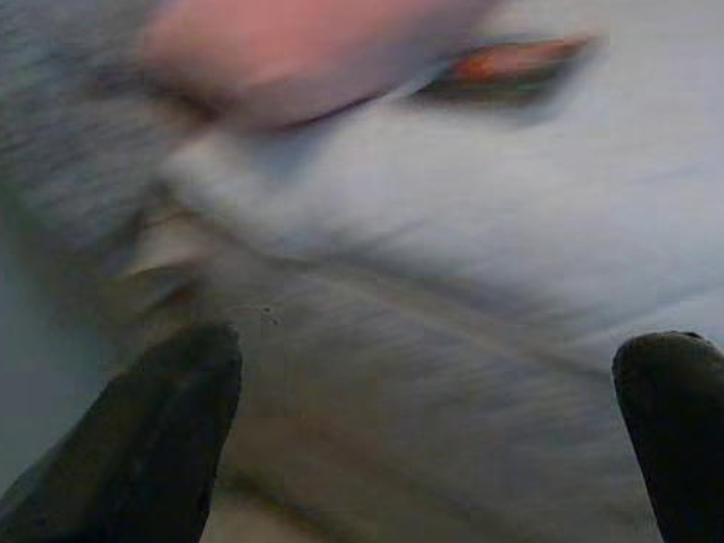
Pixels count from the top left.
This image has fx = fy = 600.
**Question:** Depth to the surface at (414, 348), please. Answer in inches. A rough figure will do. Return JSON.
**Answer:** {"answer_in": 19}

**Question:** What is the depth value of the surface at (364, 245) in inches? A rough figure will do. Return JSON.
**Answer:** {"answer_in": 19}

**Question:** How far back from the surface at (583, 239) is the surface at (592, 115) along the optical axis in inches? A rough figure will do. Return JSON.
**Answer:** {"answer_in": 4}

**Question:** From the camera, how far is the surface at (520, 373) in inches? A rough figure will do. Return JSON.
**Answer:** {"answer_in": 17}

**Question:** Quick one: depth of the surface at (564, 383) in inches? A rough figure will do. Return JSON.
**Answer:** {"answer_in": 16}

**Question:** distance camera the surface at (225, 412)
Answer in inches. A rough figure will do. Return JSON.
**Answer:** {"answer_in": 4}

